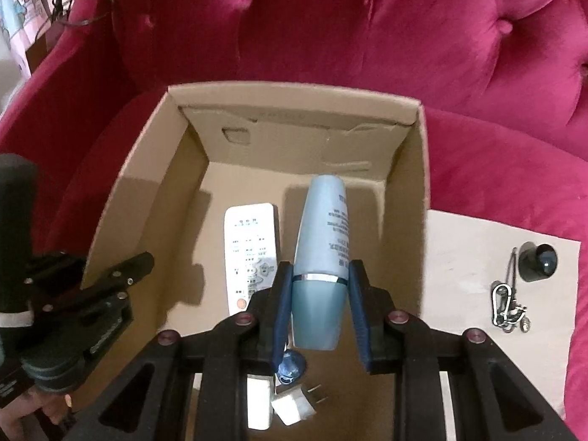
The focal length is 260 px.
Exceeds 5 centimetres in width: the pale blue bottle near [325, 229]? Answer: No.
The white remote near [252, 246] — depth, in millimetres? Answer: 216 millimetres.
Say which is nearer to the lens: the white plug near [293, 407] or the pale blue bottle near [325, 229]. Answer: The pale blue bottle.
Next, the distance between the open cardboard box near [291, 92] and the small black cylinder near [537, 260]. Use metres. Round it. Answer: 0.28 metres.
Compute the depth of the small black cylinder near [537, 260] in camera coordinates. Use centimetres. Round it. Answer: 19 centimetres.
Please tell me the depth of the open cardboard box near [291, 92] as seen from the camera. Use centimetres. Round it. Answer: 18 centimetres.
